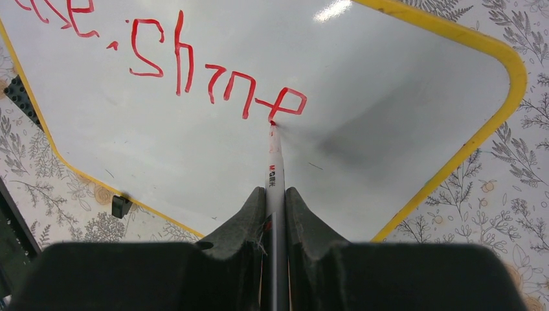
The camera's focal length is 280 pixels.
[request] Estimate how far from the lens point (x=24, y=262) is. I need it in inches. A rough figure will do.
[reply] 15 in.
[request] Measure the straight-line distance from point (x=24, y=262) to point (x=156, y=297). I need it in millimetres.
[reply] 486 mm.
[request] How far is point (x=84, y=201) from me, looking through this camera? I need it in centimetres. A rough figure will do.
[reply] 37 cm.
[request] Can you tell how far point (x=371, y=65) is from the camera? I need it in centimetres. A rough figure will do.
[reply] 13 cm.
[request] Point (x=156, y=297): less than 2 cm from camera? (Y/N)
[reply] N.
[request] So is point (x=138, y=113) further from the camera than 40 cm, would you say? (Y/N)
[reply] N.
